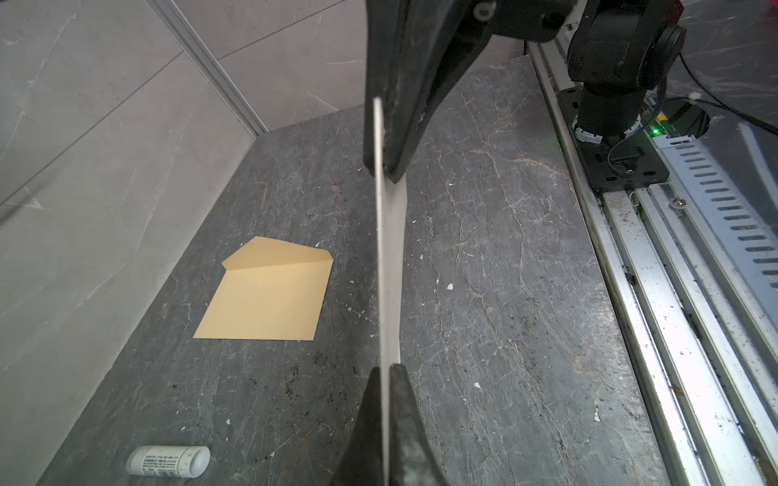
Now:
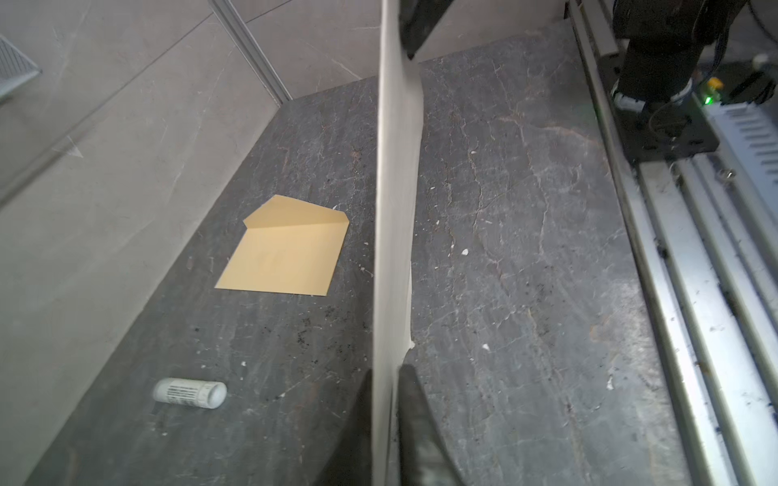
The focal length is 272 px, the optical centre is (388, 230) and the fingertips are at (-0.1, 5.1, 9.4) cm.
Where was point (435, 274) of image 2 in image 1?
[422, 311]
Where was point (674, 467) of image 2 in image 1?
out of view
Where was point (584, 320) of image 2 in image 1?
[568, 351]
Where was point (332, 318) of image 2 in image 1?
[321, 365]
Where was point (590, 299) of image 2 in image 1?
[571, 330]
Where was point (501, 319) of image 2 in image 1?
[490, 355]
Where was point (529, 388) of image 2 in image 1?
[522, 426]
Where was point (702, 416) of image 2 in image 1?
[682, 441]
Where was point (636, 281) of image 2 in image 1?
[611, 309]
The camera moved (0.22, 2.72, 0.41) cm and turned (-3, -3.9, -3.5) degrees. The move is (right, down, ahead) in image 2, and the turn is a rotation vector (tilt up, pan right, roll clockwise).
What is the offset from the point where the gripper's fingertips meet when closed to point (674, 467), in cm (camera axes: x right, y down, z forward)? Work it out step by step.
Same point in image 1: out of view, so can't triangulate
Depth ≈ 17.4 cm
Right of the camera ≈ 18.3 cm
Down from the camera ≈ 14.2 cm
Offset = (right, down, depth) − fingertips = (18.3, 14.2, 17.4) − (-0.1, 5.1, 9.4) = (18.4, 9.1, 8.0) cm
Between the fingers? no
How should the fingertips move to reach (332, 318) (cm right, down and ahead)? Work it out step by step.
Same point in image 1: (321, 365)
Lens distortion: small, but non-square pixels can throw off triangulation
Depth ≈ 32.7 cm
Right of the camera ≈ -6.7 cm
Down from the camera ≈ 10.0 cm
Offset = (right, down, depth) − fingertips = (-6.7, 10.0, 32.7) − (-0.1, 5.1, 9.4) = (-6.6, 4.9, 23.3) cm
Between the fingers? no
